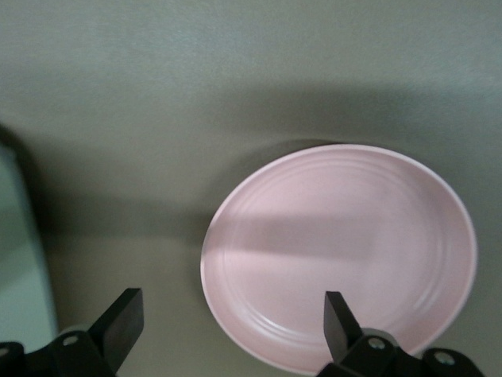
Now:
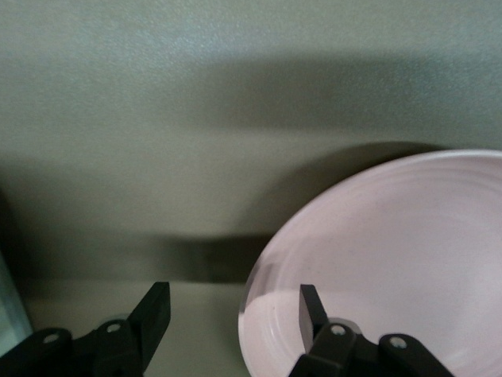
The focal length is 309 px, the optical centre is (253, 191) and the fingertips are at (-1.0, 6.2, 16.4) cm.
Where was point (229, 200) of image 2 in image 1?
[199, 176]
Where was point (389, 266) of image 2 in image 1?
[314, 232]
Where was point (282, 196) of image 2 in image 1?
[236, 175]
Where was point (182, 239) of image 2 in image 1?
[162, 204]
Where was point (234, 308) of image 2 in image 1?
[198, 258]
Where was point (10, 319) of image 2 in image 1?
[36, 259]
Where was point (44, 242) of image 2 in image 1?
[63, 203]
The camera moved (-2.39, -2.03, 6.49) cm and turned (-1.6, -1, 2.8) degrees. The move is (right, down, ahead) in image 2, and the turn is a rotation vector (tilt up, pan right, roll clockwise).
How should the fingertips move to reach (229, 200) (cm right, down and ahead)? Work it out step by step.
Same point in image 1: (199, 176)
Lens distortion: small
Corrected for the turn = (199, 176) rotated by (1.6, 1, -2.8) degrees = (204, 170)
Shift in y = 170 − 200 = -30 px
Pixels from centre = 170 − 191 = -21 px
Depth = (focal length × move down − pixels from centre × move ahead) / shift = (309 × (-2.03) − (-21) × 6.49) / (-30) = (-627.27 − (-136.29)) / (-30) = -490.98 / (-30) = 16.4 cm
Right of the camera = (x − centre x) × depth / focal length = (229 − 253) × 16.4 / 309 = -1.3 cm
Down from the camera = (y − centre y) × depth / focal length = (200 − 191) × 16.4 / 309 = 0.5 cm
From the fingertips = (right, down, depth) − fingertips = (-1.3, 0.5, 16.4) − (-1.0, 6.2, 16.4) = (-0.3, -5.7, 0.0) cm
Between the fingers? no
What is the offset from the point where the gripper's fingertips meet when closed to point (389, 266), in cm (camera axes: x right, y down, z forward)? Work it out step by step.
Same point in image 1: (314, 232)
Lens distortion: small
Corrected for the turn = (314, 232) rotated by (1.6, 1, -2.8) degrees = (321, 220)
Shift in x = 321 − 389 = -68 px
Pixels from centre = 321 − 253 = 68 px
Depth = (focal length × move right − pixels from centre × move ahead) / shift = (309 × (-2.39) − 68 × 6.49) / (-68) = (-738.51 − 441.32) / (-68) = -1179.83 / (-68) = 17.4 cm
Right of the camera = (x − centre x) × depth / focal length = (389 − 253) × 17.4 / 309 = 7.7 cm
Down from the camera = (y − centre y) × depth / focal length = (266 − 191) × 17.4 / 309 = 4.2 cm
From the fingertips = (right, down, depth) − fingertips = (7.7, 4.2, 17.4) − (-1.0, 6.2, 16.4) = (8.7, -2.0, 1.0) cm
Between the fingers? no
